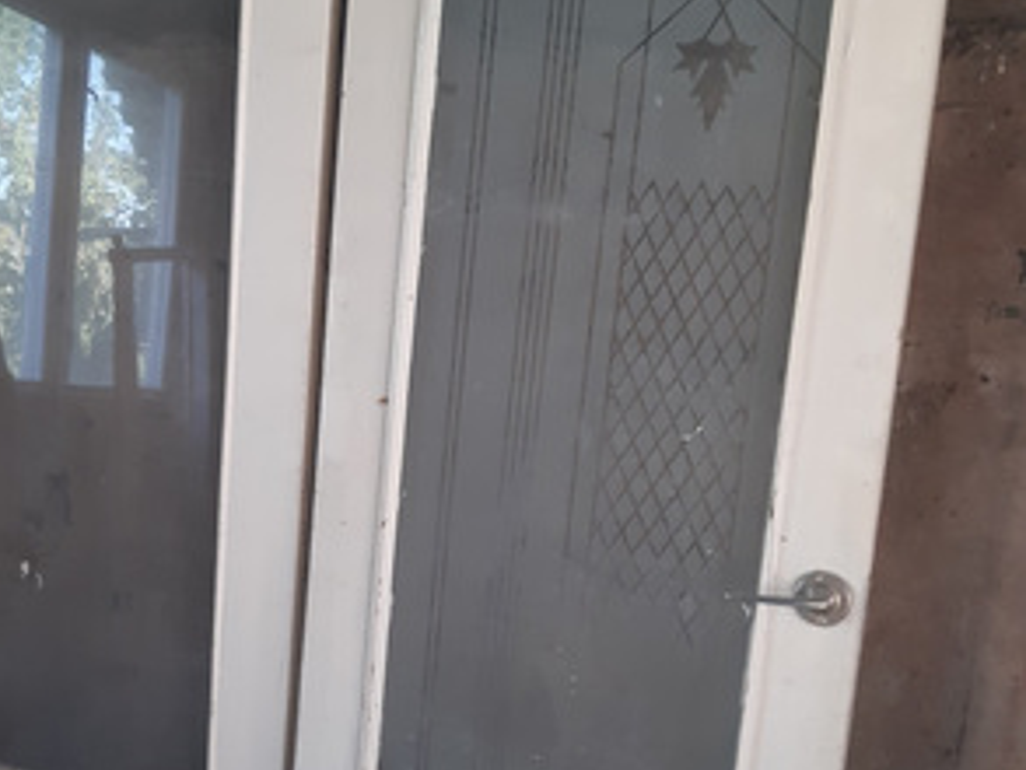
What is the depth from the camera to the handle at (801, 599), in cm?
147.6
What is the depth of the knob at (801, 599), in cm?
147.6
